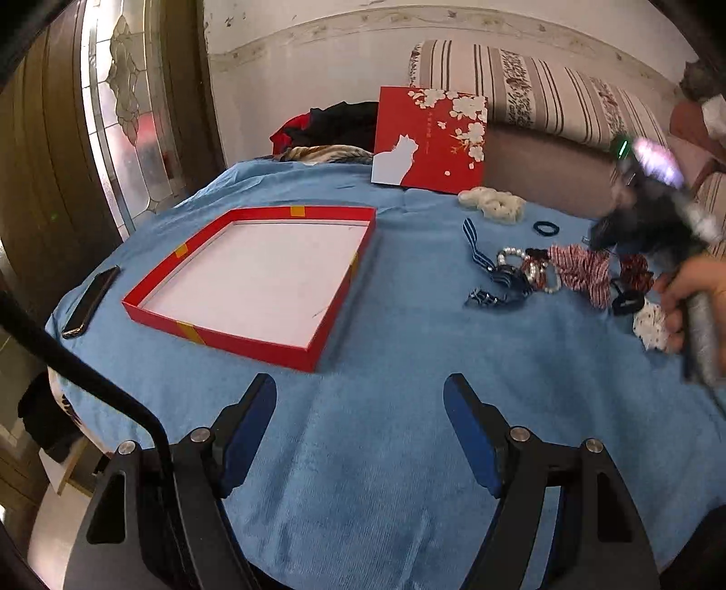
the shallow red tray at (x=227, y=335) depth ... 0.210 metres
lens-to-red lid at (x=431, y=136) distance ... 0.489 metres
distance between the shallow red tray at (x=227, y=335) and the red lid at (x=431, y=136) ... 0.529 metres
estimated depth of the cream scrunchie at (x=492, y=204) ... 0.419 metres
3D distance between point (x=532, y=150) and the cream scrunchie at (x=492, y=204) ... 0.266 metres
